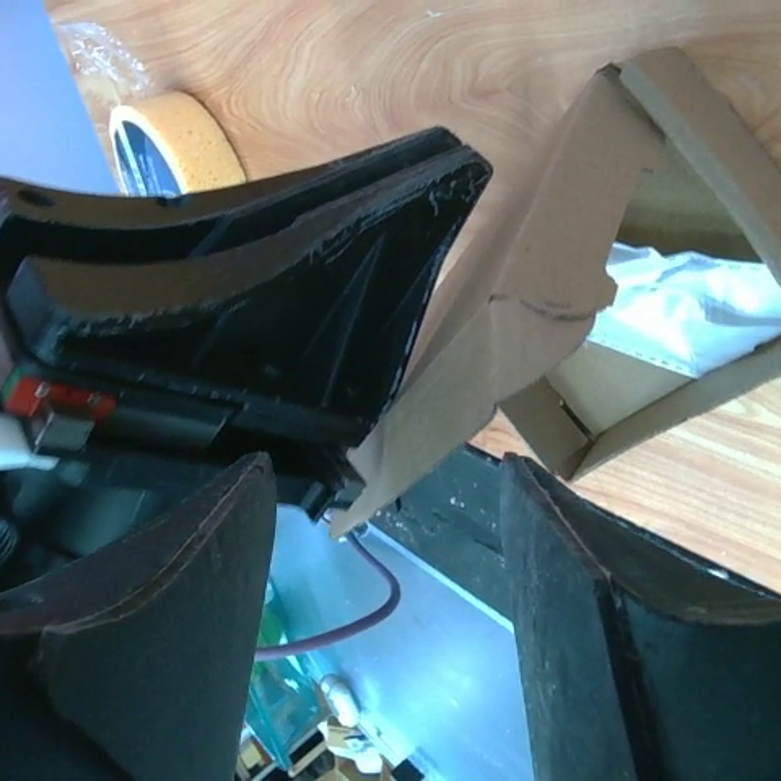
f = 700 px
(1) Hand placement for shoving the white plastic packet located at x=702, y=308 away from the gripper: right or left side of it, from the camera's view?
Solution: left
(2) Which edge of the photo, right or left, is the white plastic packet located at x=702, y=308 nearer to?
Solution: right
